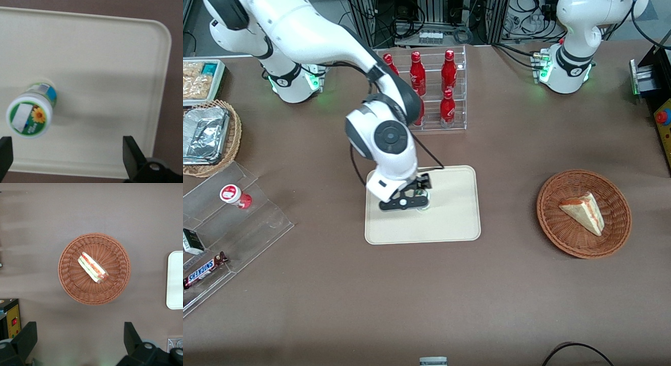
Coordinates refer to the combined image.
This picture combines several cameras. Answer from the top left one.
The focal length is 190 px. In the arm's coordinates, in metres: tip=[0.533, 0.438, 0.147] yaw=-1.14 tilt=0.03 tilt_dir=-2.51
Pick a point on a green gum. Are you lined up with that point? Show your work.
Green gum: pixel (30, 113)
Where the gripper would land: (74, 90)
Offset right in the image: about -0.050 m
Offset up in the image: about -0.004 m
Image right, in the arm's axes = (cos(yaw), sin(yaw)) = (cos(-1.14), sin(-1.14)) = (0.418, -0.909)
Image up, in the arm's axes = (-sin(yaw), cos(yaw)) = (0.909, 0.418)
Move = offset right * image right + offset up * image up = -0.050 * (0.418, -0.909) + (-0.004) * (0.909, 0.418) = (-0.025, 0.044) m
Target = tip + move = (0.533, 0.438) + (-0.025, 0.044) = (0.508, 0.482) m
Length of the move = sqrt((-0.025)^2 + 0.044^2) = 0.051 m
Lined up (within 0.02 m)? 0.051 >= 0.02, so no
